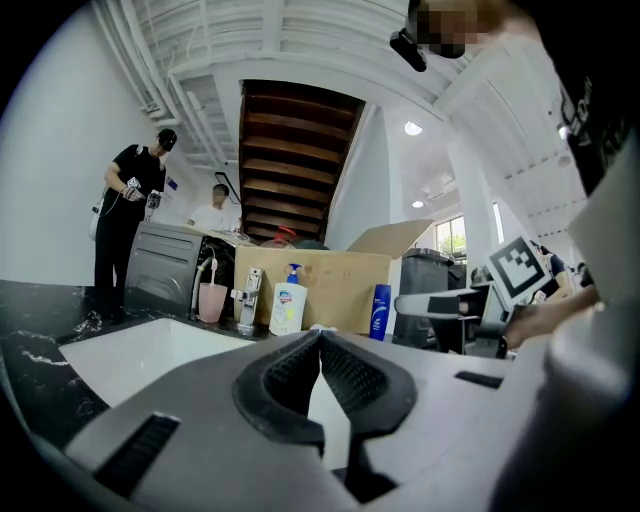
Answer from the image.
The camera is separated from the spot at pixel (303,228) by 251.6 cm.
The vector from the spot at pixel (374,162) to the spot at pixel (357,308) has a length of 124.1 cm.
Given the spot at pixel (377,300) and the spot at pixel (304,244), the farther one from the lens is the spot at pixel (304,244).
